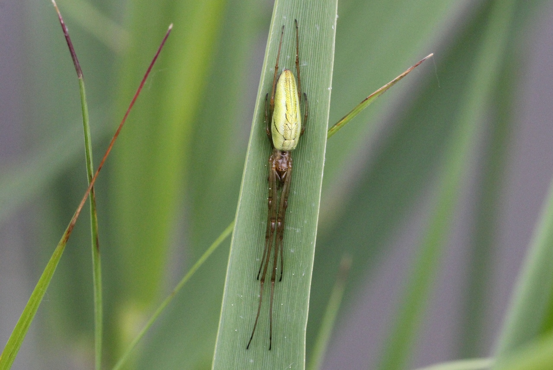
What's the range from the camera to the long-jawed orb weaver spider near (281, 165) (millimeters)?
59 mm
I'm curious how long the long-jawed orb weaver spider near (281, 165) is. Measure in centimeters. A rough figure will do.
4 cm
